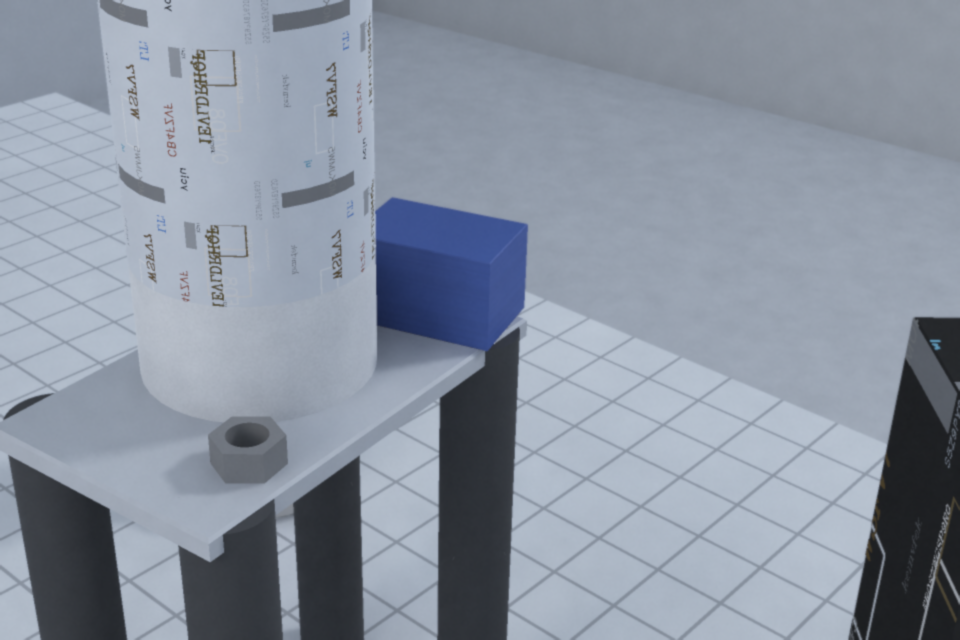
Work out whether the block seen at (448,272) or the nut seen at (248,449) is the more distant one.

block

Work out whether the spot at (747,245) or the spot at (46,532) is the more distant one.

spot at (747,245)

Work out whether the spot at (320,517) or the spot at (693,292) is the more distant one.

spot at (693,292)

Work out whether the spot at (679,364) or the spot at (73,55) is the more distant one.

spot at (73,55)

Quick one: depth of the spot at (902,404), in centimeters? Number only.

50.5

